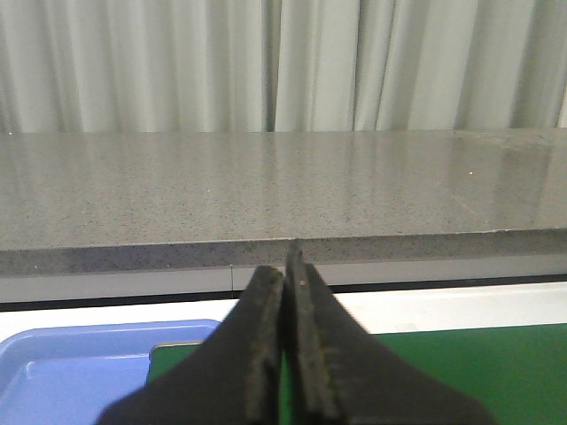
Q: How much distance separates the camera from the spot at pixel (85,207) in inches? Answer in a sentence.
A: The spot at pixel (85,207) has a depth from the camera of 27.3 inches.
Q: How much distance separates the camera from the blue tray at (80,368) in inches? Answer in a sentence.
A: The blue tray at (80,368) has a depth from the camera of 19.7 inches.
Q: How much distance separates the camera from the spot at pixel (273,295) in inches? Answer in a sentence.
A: The spot at pixel (273,295) has a depth from the camera of 4.0 inches.
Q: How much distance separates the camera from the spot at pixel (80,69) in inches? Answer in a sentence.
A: The spot at pixel (80,69) has a depth from the camera of 41.9 inches.
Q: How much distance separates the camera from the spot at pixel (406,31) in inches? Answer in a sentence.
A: The spot at pixel (406,31) has a depth from the camera of 43.5 inches.
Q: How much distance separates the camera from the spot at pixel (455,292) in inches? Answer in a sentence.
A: The spot at pixel (455,292) has a depth from the camera of 25.2 inches.
